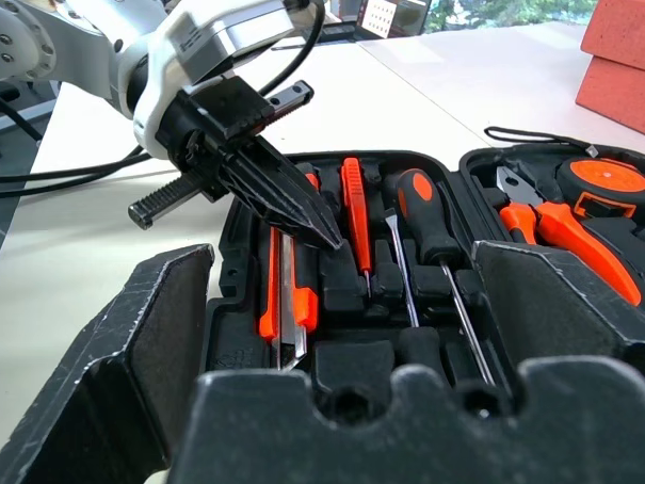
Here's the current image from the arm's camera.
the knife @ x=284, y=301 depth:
8.1 in
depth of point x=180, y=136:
7.8 in
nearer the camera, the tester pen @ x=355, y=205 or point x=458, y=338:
point x=458, y=338
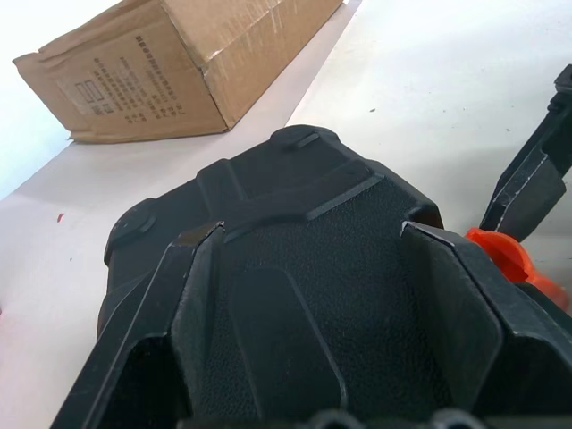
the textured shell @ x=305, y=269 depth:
4.1 in
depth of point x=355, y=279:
3.9 in
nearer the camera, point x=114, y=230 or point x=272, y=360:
point x=272, y=360
